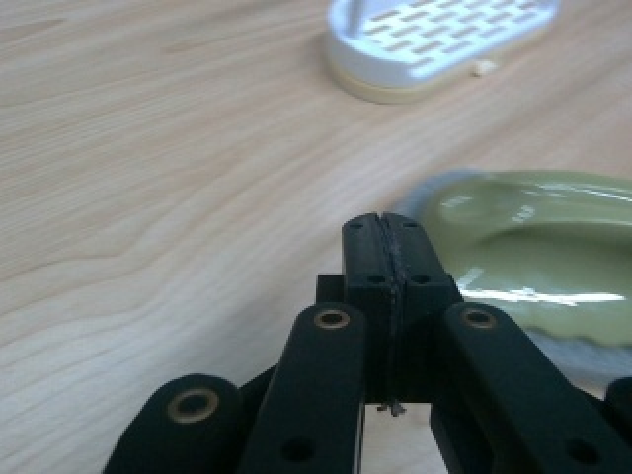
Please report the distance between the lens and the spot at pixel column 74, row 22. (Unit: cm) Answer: 25.1 cm
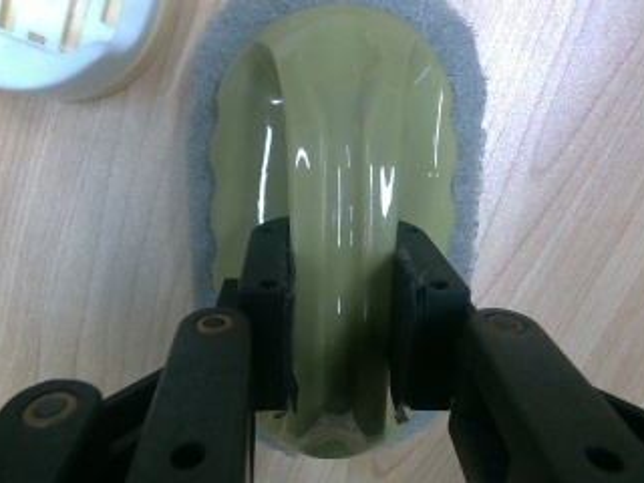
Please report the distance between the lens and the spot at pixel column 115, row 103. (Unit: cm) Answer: 13.1 cm
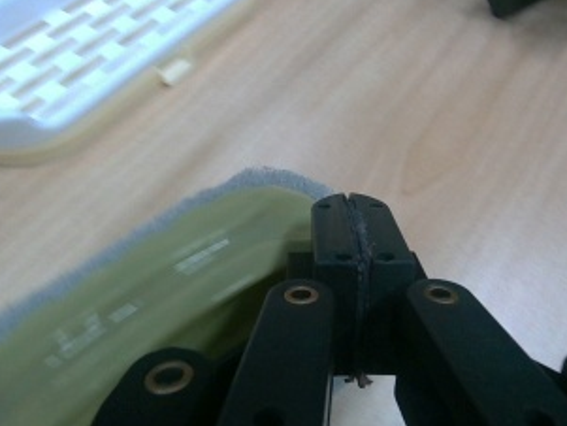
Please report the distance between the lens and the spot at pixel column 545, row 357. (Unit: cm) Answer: 13.7 cm
